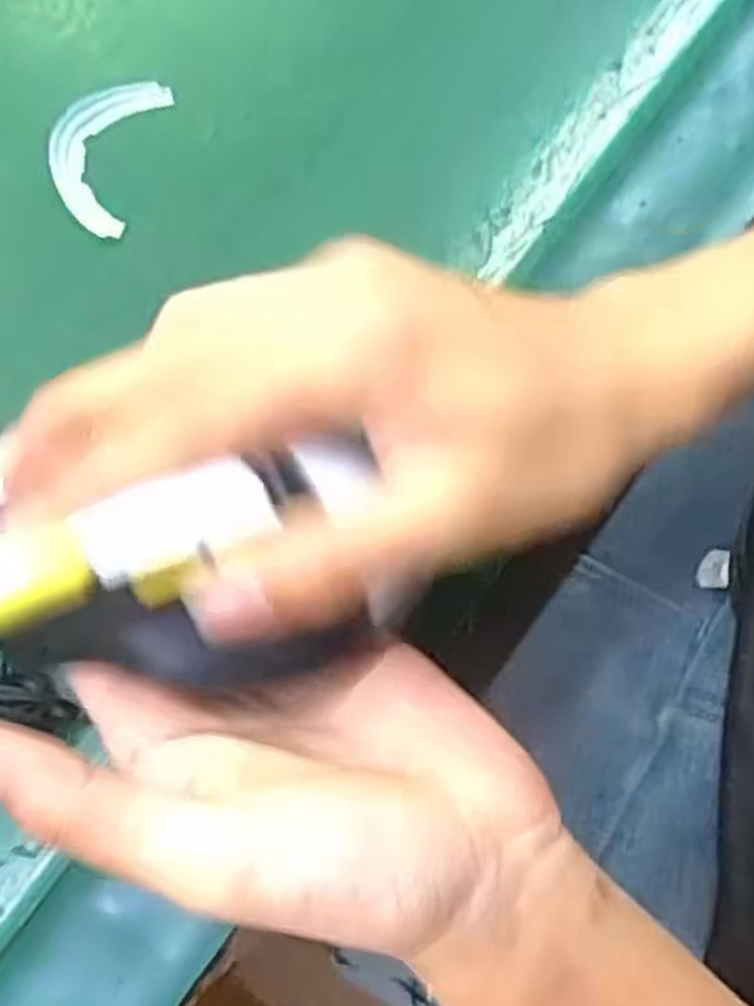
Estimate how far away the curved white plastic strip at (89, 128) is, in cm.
35.2
